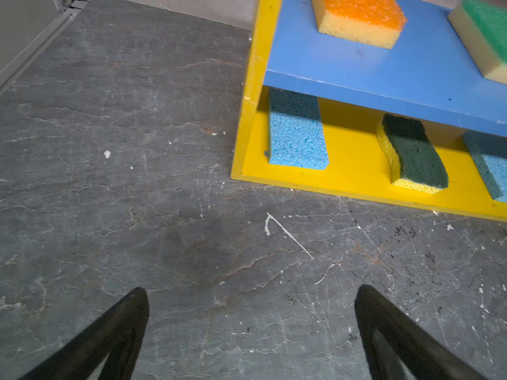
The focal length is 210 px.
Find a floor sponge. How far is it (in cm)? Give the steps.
Location: (418, 170)
Opposite edges: (388, 160), (433, 146)
Apparent size = sqrt((433 - 388)^2 + (160 - 146)^2) = 47 px
True size ≈ 6.6 cm
Distance = focal length * true size / apparent size = 210 * 6.6 / 47 = 29.5 cm
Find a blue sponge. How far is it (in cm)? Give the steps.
Location: (298, 147)
Opposite edges: (269, 129), (322, 128)
Apparent size = sqrt((322 - 269)^2 + (129 - 128)^2) = 53 px
True size ≈ 7.6 cm
Distance = focal length * true size / apparent size = 210 * 7.6 / 53 = 30.1 cm
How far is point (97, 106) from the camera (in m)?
0.285
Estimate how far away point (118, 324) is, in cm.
7.7
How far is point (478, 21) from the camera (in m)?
0.213
